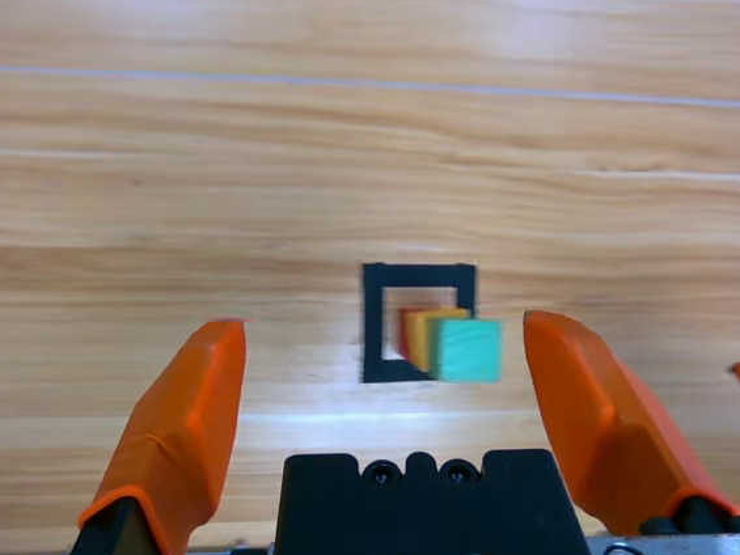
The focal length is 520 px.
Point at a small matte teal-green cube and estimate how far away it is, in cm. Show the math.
Position in the image: (466, 347)
Endpoints: (430, 351), (500, 351)
Span in pixels = 500 - 430 = 70 px
True span ≈ 5.3 cm
Distance = focal length * true span / span in pixels = 520 * 5.3 / 70 = 39.4 cm
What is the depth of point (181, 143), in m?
0.425
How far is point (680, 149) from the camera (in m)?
0.468
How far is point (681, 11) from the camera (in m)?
0.463
